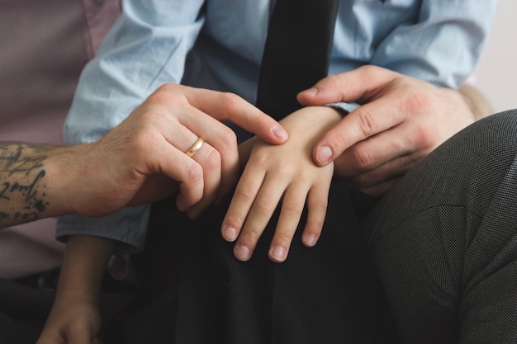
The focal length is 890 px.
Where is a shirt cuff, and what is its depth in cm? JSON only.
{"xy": [110, 228], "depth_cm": 84.4}
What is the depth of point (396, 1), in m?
0.88
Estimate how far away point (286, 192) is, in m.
0.72
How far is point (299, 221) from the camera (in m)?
0.72
